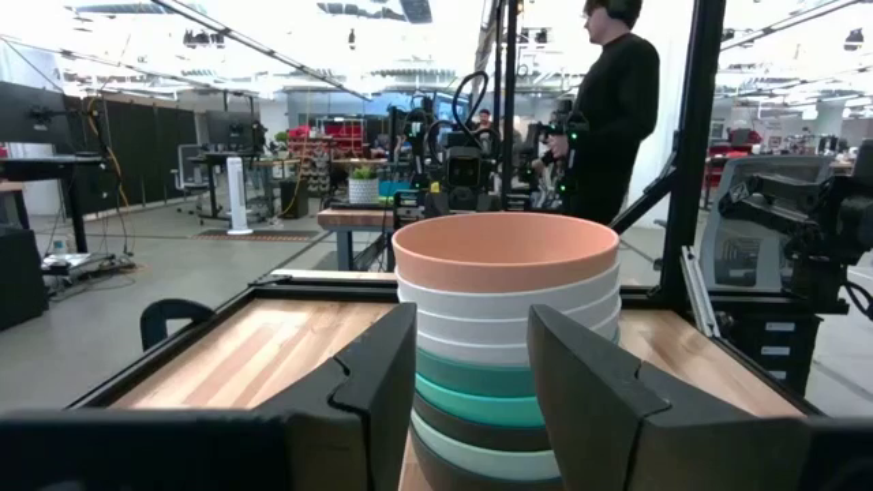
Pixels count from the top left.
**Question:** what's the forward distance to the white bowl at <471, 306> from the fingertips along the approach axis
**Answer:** It's 11.9cm.

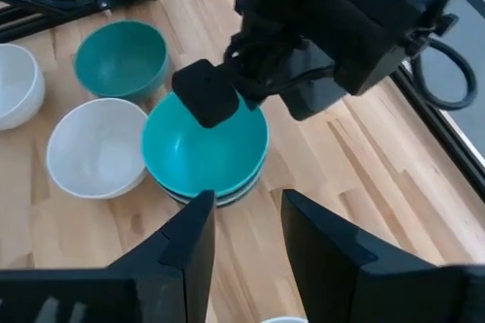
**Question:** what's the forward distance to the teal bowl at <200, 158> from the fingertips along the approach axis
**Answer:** It's 28.3cm.

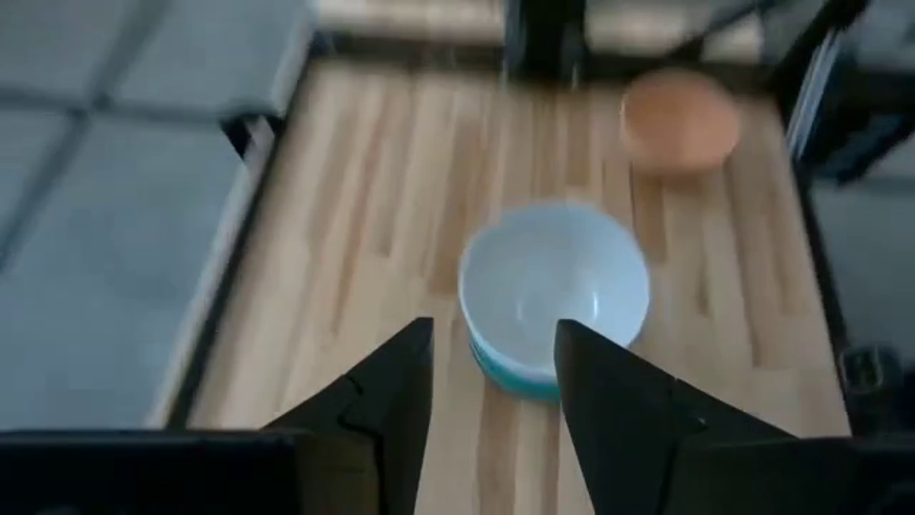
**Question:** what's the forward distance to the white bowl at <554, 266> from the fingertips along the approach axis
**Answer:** It's 31.1cm.

